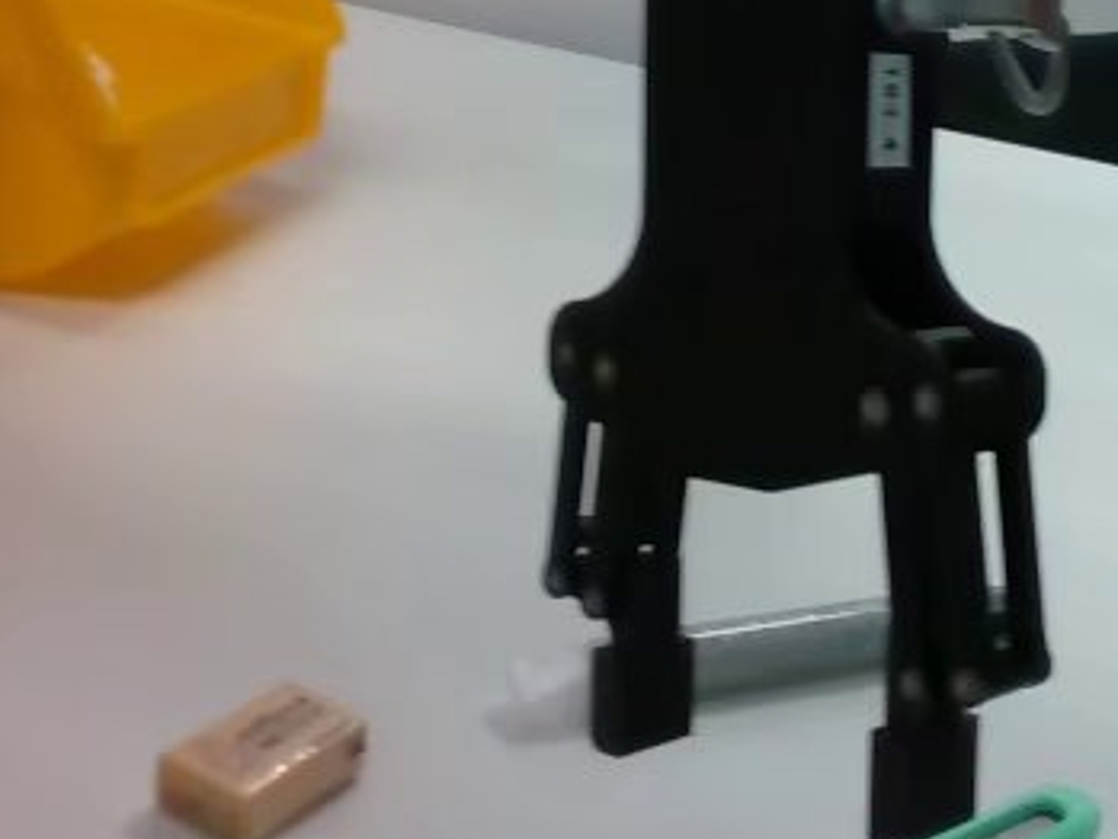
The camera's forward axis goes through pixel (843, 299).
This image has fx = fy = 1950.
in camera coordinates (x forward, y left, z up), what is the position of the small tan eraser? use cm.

(35.4, 10.1, -8.2)

